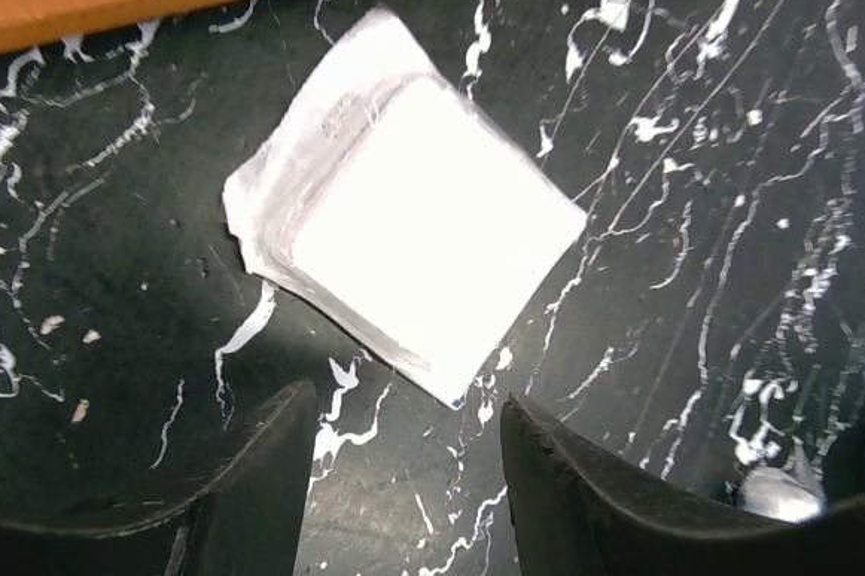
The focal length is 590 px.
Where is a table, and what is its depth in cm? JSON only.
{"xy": [96, 340], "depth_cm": 18.3}
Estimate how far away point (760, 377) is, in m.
0.262
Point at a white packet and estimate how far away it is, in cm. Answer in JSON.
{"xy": [408, 243], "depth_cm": 20.7}
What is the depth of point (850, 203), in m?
0.268
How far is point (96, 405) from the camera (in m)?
0.185
